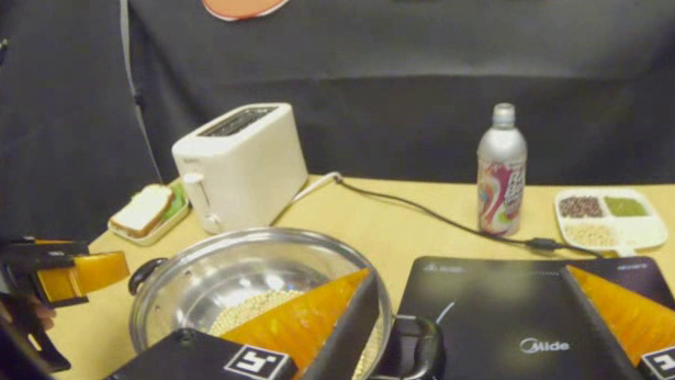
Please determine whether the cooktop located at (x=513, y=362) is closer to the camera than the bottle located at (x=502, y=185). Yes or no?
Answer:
yes
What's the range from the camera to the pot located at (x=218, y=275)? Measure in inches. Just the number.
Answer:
16.0
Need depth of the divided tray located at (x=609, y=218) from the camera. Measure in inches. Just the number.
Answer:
15.8
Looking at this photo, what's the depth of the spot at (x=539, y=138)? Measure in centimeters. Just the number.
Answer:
60.3
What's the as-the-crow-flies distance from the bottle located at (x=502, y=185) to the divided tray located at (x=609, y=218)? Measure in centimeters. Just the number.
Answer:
18.7
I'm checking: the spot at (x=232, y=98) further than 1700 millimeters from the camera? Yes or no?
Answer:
no
